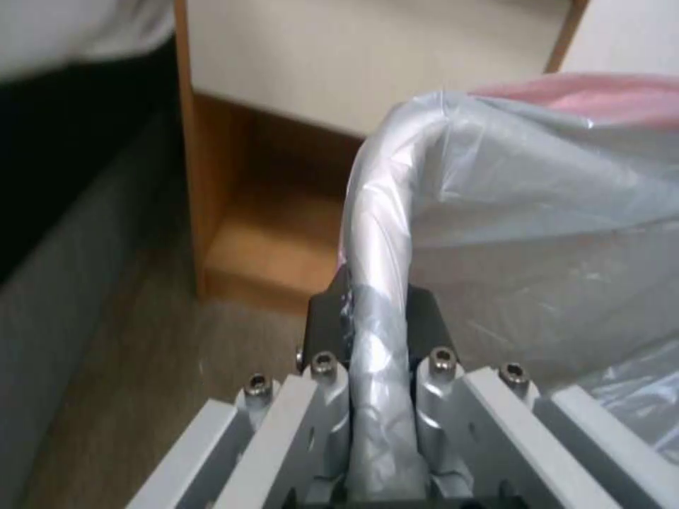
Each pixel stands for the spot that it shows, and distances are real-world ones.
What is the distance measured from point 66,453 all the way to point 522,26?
0.618 m

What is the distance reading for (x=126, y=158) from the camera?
49.5 cm

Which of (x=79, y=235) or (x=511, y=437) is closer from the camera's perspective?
(x=511, y=437)

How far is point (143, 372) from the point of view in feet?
1.596

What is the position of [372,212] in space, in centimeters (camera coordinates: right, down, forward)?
(1.1, -1.2, 11.4)

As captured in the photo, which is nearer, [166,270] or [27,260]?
[27,260]

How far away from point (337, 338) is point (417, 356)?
1.01 inches

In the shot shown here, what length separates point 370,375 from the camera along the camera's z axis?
0.098 metres

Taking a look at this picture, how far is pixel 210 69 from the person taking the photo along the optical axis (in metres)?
0.382

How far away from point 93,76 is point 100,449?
33.0 centimetres

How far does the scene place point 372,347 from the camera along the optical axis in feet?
0.333

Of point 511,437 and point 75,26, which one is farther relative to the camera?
point 75,26

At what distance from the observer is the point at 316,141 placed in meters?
0.748

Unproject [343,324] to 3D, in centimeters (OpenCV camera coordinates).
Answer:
(0.2, 1.6, 11.5)

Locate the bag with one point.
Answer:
(601, 95)

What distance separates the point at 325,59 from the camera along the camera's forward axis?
36.6cm

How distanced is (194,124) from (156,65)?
0.408 ft

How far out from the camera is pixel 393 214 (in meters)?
0.114
